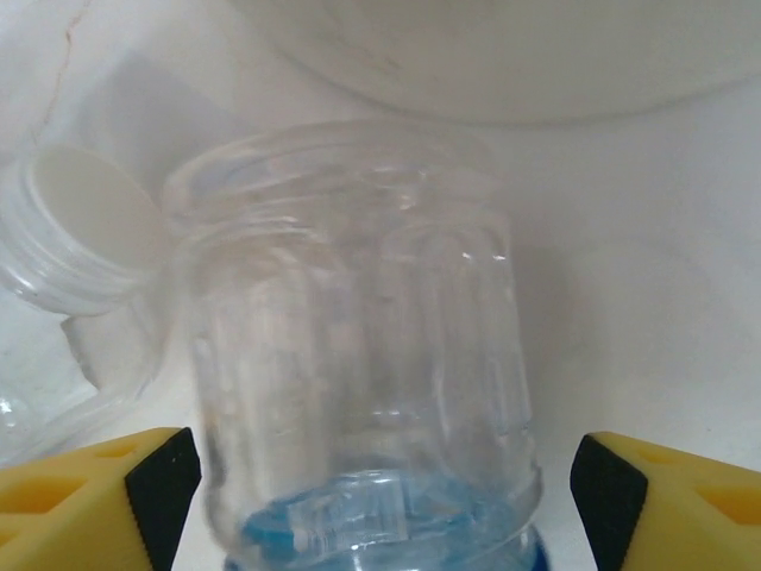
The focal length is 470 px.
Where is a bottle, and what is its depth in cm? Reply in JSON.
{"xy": [345, 273], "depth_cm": 12.2}
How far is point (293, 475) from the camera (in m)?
0.12
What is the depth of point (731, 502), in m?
0.07
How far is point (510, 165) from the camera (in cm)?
11.6
